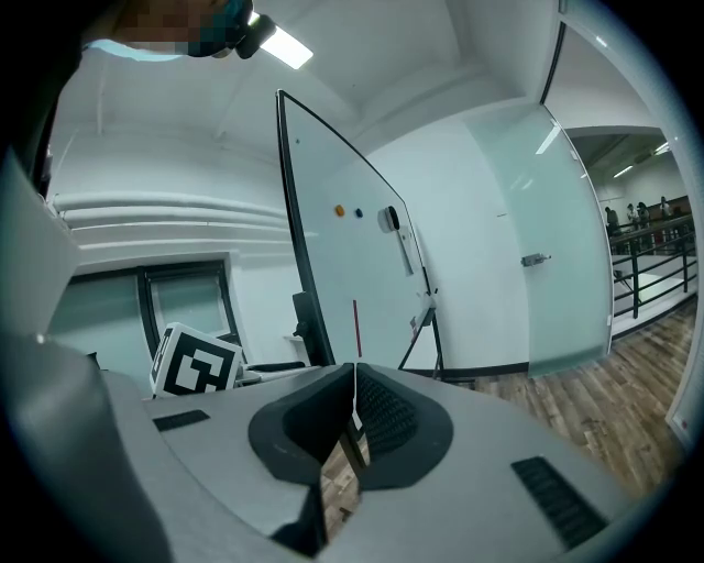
Could you work out the distance between the spot at pixel x=460, y=205 and the whiteboard at x=352, y=253? I need it in metres. Round it. Answer: 1.3m
what depth is the whiteboard at x=352, y=253 at
I need it in metres. Round it. Answer: 0.4m
Is the spot at pixel x=418, y=242 less than 2m out from the lens? Yes or no? Answer: Yes
I want to know how far the spot at pixel x=460, y=205 is from the camera. I need it in metres. Round it. Answer: 1.2m
Depth check: which is nearer the camera, the spot at pixel x=205, y=238 or the spot at pixel x=305, y=196? Answer: The spot at pixel x=305, y=196
I want the one farther from the camera, the spot at pixel x=287, y=285 or the spot at pixel x=378, y=150. Answer: The spot at pixel x=287, y=285
